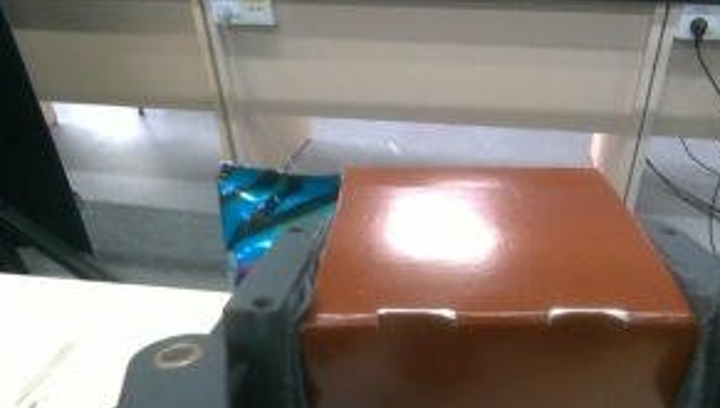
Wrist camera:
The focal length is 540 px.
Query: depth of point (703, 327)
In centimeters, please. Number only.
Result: 6.7
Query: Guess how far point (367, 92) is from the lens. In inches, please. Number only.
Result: 59.6
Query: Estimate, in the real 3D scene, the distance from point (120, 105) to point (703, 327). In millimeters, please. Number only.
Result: 1842
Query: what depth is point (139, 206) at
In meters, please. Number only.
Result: 1.879
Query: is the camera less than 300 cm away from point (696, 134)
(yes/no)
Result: yes
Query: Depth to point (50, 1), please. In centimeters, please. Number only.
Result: 157.9
